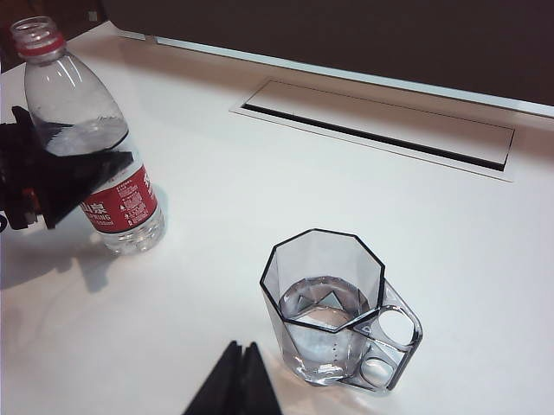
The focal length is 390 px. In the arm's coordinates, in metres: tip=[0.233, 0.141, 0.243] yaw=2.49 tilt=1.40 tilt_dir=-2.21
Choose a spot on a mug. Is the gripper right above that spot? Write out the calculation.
Mug: at (325, 303)
Spot straight below the gripper: below the image
Error right in the image ≈ 0.035 m
Error up in the image ≈ 0.151 m
Image right, in the arm's axes = (cos(yaw), sin(yaw)) = (cos(2.49), sin(2.49)) = (-0.795, 0.606)
Image up, in the arm's axes = (-sin(yaw), cos(yaw)) = (-0.606, -0.795)
Move = error right × image right + error up × image up = 0.035 × (-0.795, 0.606) + 0.151 × (-0.606, -0.795) = (-0.119, -0.099) m
Target = tip + move = (0.233, 0.141) + (-0.119, -0.099) = (0.114, 0.042) m
Distance to move = √((-0.119)² + (-0.099)²) = 0.155 m
Lined up (within 0.02 m)? 0.155 ≥ 0.02, so no
